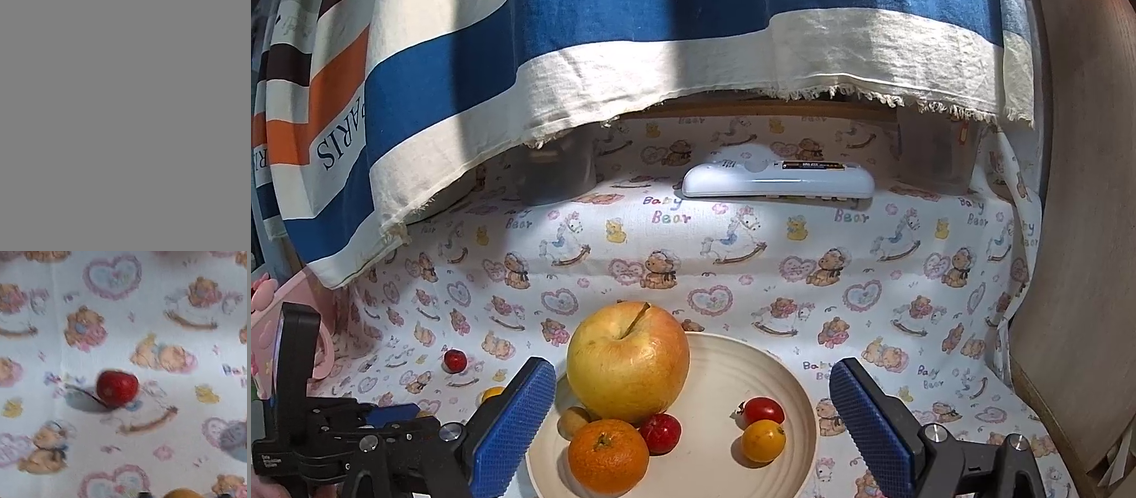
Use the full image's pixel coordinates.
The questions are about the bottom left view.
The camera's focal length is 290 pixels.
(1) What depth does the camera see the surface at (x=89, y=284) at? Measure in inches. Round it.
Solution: 7 inches.
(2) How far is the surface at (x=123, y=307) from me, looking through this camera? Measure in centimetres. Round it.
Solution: It's about 19 centimetres away.
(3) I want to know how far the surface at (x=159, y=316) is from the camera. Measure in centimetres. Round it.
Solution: Approximately 20 centimetres.
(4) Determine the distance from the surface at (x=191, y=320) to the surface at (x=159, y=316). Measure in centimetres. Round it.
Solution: Estimated: 2 centimetres.
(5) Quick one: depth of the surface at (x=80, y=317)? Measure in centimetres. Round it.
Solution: The depth is 20 centimetres.
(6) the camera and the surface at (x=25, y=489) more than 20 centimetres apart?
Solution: no
